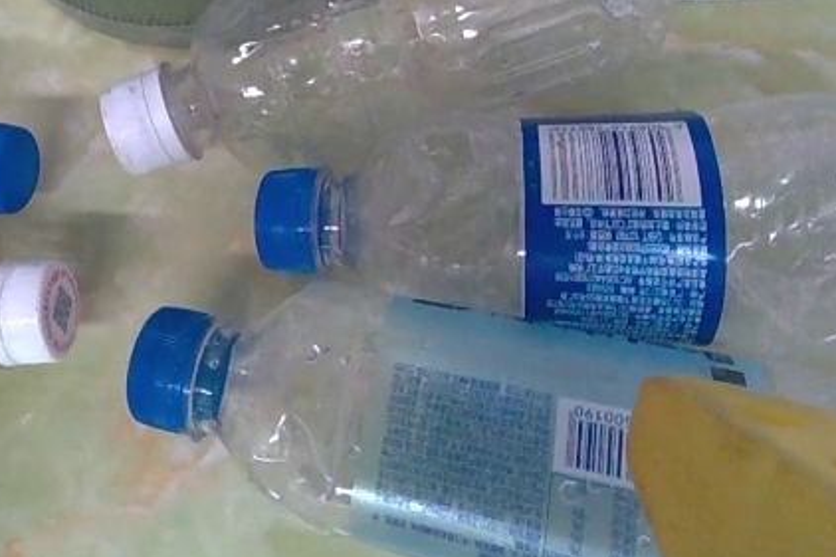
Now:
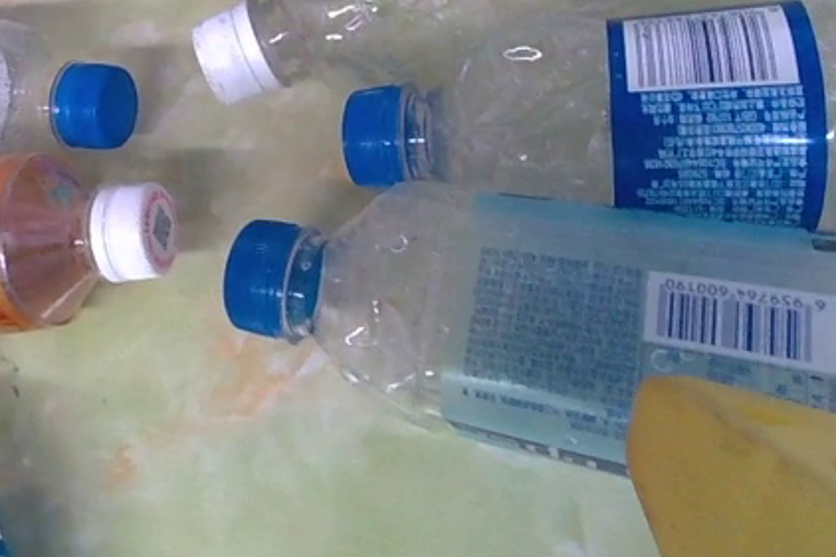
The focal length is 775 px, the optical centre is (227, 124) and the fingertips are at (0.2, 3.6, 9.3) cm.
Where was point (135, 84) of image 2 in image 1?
[38, 143]
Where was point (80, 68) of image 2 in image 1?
out of view
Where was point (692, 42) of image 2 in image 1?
[603, 154]
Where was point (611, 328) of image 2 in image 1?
[521, 455]
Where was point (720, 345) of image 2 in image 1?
[624, 478]
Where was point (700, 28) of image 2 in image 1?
[611, 140]
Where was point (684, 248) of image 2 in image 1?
[592, 373]
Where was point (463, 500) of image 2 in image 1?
out of view
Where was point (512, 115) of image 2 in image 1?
[427, 217]
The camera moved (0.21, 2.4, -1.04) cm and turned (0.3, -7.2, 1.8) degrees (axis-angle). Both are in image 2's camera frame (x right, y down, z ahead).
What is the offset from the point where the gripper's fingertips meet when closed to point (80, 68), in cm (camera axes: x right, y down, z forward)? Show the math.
Same point in image 1: out of view, so can't triangulate
Estimated depth ≈ 26.9 cm
Right of the camera = (x - centre x) × depth / focal length = (80 - 227) × 26.9 / 775 = -5.1 cm
Down from the camera = (y - centre y) × depth / focal length = (68 - 124) × 26.9 / 775 = -1.9 cm
Offset = (right, down, depth) - fingertips = (-5.1, -1.9, 26.9) - (0.2, 3.6, 9.3) = (-5.3, -5.5, 17.6) cm
Would the fingertips close on that exact spot? no
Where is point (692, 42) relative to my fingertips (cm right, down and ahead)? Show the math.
Same point in image 1: (603, 154)
Lens distortion: small
Without the rotation = (603, 154) rotated by (-0.3, 7.2, -1.8) degrees = (733, 146)
Disparity in y = 146 - 42 = 104 px
Pixels from centre = 146 - 124 = 22 px
Depth = (focal length × move down - pixels from centre × move ahead) / disparity = (775 × 2.4 - 22 × (-1.04)) / 104 = (1860 - (-22.88)) / 104 = 1882.88 / 104 = 18.1 cm
Right of the camera = (x - centre x) × depth / focal length = (692 - 227) × 18.1 / 775 = 10.9 cm
Down from the camera = (y - centre y) × depth / focal length = (42 - 124) × 18.1 / 775 = -1.9 cm
Offset = (right, down, depth) - fingertips = (10.9, -1.9, 18.1) - (0.2, 3.6, 9.3) = (10.7, -5.5, 8.8) cm
Would the fingertips close on that exact spot? no
